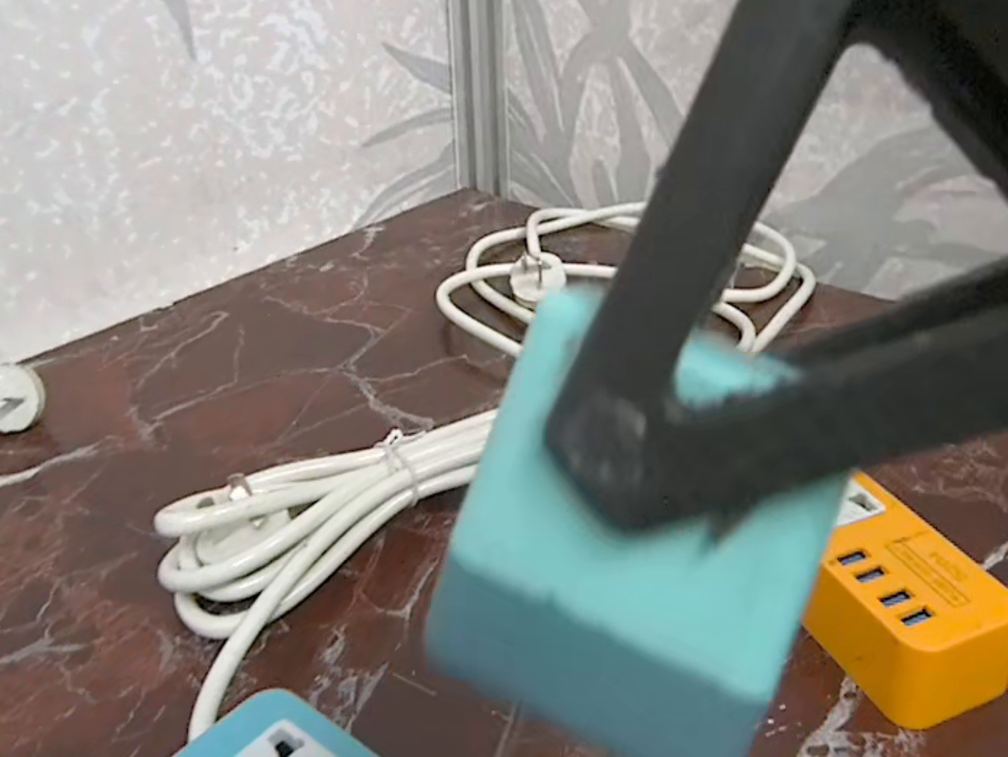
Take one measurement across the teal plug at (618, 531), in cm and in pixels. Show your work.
Actual span: about 3.9 cm
Edge pixels: (478, 467), (800, 616)
Apparent span = sqrt((800 - 478)^2 + (616 - 467)^2) = 355 px
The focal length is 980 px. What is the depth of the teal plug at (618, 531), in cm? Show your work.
Distance = focal length * actual span / apparent span = 980 * 3.9 / 355 = 10.8 cm
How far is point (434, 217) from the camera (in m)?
0.736
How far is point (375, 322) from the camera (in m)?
0.585
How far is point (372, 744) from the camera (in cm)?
31.5
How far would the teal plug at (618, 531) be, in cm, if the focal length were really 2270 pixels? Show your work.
Distance = focal length * actual span / apparent span = 2270 * 3.9 / 355 = 24.9 cm
